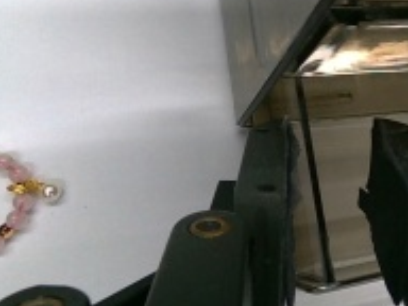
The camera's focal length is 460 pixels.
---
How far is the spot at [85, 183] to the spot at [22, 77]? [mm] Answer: Approx. 33 millimeters.
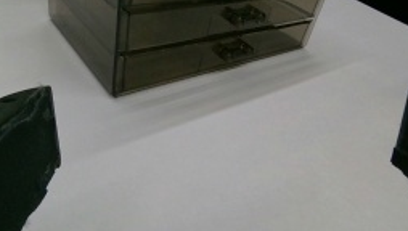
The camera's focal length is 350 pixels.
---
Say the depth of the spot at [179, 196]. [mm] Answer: Approx. 206 millimeters.
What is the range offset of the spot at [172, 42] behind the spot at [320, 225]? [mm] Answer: Approx. 49 millimeters.
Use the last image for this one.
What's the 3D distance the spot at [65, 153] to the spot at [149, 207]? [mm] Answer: Approx. 64 millimeters.
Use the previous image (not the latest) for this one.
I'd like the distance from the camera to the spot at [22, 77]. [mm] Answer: Approx. 132 millimeters.
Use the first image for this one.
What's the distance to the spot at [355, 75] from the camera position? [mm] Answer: Approx. 138 millimeters.
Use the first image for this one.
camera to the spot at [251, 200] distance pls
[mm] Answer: Approx. 69 millimeters.
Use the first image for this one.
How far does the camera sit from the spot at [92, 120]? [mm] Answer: Approx. 132 millimeters.
